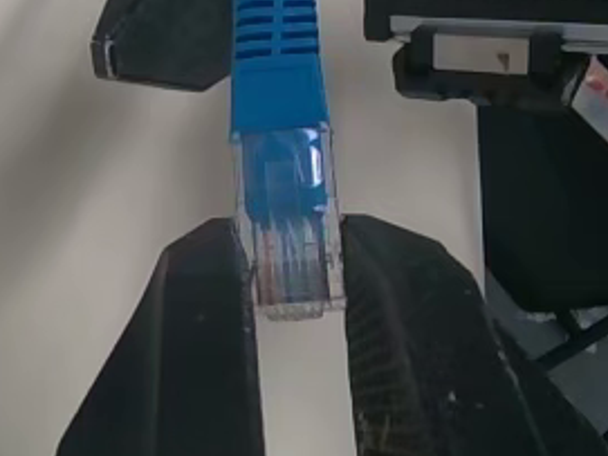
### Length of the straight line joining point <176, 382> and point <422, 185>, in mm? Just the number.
255

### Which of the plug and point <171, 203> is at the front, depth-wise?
plug

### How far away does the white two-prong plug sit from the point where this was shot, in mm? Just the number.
no white two-prong plug in view

